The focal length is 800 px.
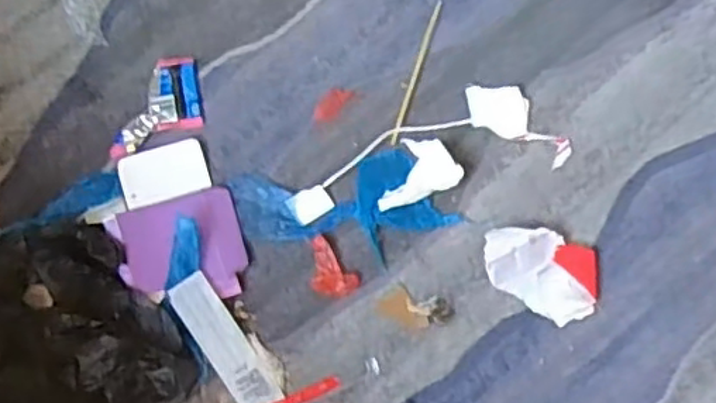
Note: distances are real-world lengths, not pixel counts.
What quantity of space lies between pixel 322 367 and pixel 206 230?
0.666 feet

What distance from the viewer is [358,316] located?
35.69 inches

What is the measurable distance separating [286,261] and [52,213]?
27.9 cm

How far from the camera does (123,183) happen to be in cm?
92.2

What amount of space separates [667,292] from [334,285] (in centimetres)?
37.5

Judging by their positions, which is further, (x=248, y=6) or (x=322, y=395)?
(x=248, y=6)

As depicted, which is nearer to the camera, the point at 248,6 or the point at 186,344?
the point at 186,344

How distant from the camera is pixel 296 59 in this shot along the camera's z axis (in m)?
0.978

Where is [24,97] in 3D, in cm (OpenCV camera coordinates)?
(-40.3, -12.5, 95.4)

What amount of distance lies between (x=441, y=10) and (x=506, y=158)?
201mm

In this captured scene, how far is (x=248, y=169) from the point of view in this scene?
36.87 inches

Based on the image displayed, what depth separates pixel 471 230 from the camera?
93.4 centimetres

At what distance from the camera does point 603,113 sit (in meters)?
0.979

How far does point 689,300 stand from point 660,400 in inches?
4.63

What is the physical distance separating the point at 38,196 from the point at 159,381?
26.6 centimetres

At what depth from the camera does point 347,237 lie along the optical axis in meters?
0.925

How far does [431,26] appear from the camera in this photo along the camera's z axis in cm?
99.8

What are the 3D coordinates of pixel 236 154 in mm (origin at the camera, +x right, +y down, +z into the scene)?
(-145, -55, 945)

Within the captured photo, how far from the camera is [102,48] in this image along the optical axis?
971 mm

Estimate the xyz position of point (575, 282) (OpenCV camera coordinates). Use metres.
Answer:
(0.244, 0.093, 0.922)
